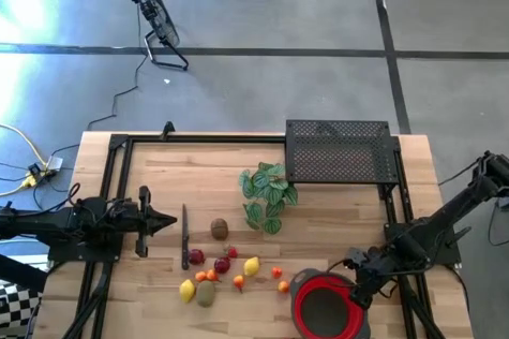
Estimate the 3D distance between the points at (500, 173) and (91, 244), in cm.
99.0
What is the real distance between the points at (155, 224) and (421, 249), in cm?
62.2
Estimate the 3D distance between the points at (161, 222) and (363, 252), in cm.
52.3
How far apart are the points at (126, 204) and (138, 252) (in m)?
0.120
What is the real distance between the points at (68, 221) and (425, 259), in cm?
84.1
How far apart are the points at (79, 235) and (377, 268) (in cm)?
71.6
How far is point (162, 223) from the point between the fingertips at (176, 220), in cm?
3.7
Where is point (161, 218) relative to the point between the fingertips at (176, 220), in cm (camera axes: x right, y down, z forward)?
-3.6, -0.6, -1.2
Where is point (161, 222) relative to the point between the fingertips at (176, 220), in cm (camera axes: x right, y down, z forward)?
-3.5, 0.4, -1.7
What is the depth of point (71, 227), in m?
0.845
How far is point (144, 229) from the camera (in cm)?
86.0
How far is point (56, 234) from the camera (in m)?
0.921
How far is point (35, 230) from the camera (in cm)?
90.7
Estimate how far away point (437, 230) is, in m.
0.719
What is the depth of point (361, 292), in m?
0.821
